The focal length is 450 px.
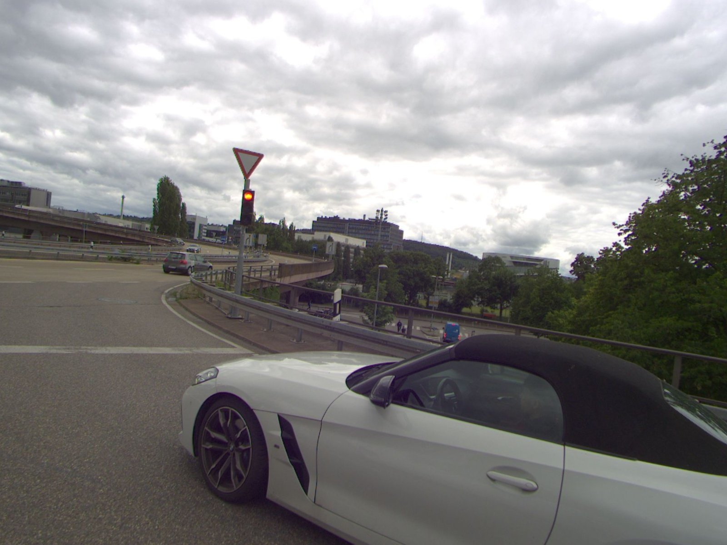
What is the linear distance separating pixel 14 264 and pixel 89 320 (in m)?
17.8

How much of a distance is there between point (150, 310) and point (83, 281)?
27.2ft

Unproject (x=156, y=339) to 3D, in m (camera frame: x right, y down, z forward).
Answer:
(-3.75, 1.18, 8.13)

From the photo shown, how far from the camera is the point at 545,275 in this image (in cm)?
5953

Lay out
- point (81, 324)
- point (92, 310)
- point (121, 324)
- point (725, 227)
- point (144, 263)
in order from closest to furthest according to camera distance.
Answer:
1. point (81, 324)
2. point (121, 324)
3. point (92, 310)
4. point (725, 227)
5. point (144, 263)

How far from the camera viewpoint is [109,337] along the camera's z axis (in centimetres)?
782

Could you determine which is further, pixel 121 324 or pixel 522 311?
pixel 522 311

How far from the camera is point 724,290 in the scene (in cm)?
1277

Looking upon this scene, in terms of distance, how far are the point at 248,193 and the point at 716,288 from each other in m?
13.6

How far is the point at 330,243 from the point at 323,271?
8.78 m

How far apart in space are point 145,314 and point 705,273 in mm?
16765

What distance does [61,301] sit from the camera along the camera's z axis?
456 inches

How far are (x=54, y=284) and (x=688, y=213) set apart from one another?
2226 cm

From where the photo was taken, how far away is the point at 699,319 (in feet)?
45.6

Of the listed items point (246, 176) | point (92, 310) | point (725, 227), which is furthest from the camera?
point (725, 227)

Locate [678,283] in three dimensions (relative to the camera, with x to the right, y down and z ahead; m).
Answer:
(9.99, 0.34, 14.16)

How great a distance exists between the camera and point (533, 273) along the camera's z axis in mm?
61547

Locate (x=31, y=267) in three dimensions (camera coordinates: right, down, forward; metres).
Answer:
(-16.06, -0.23, 21.76)

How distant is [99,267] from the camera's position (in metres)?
27.6

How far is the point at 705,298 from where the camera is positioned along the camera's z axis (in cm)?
1296

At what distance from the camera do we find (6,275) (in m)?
16.3
